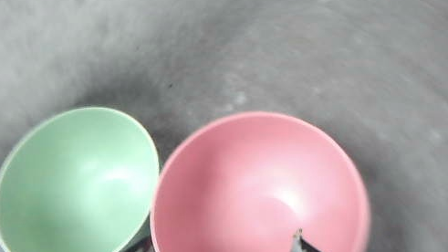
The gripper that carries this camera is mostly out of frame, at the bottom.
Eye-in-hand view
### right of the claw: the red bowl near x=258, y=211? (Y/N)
Y

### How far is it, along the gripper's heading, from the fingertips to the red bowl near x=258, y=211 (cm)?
about 21 cm

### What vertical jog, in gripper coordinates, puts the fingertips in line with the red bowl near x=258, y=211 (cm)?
10 cm down

